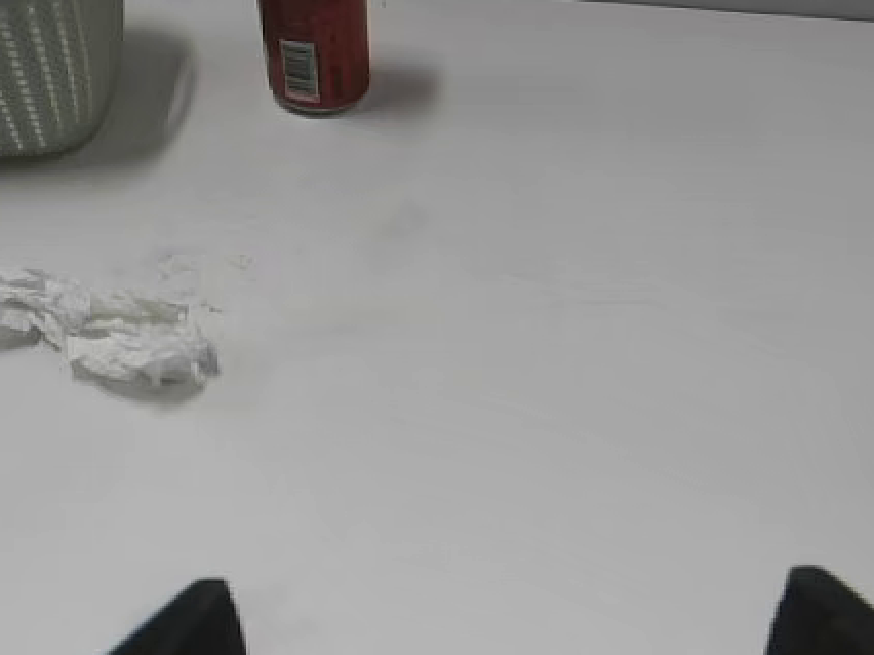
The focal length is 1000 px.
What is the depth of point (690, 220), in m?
0.504
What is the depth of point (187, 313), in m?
0.424
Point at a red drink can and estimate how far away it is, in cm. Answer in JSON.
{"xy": [316, 31], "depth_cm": 50.0}
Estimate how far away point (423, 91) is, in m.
0.558
